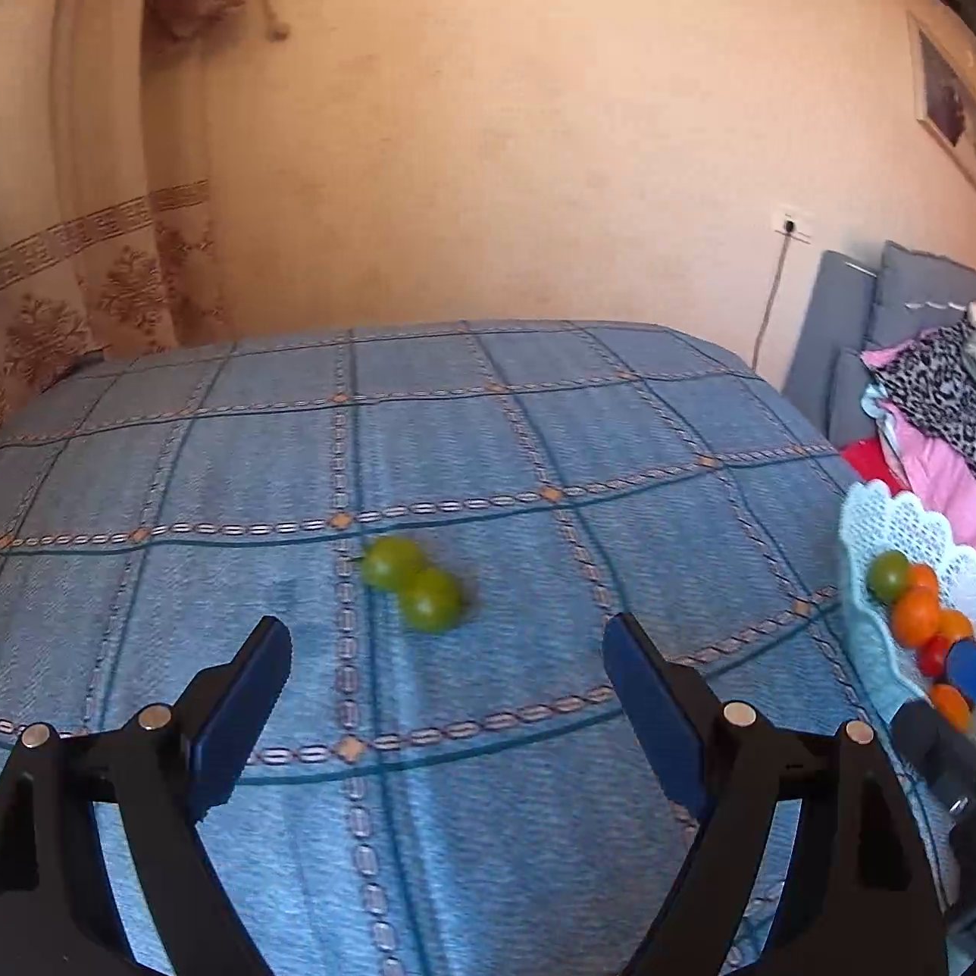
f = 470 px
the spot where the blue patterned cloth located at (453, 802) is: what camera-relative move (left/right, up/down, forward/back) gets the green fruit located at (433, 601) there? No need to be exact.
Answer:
right: 1 centimetre, down: 7 centimetres, back: 5 centimetres
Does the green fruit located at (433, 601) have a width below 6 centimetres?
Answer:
yes
